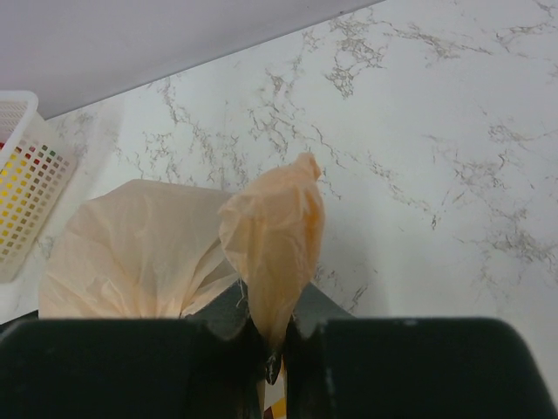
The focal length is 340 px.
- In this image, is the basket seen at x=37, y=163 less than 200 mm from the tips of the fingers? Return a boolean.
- false
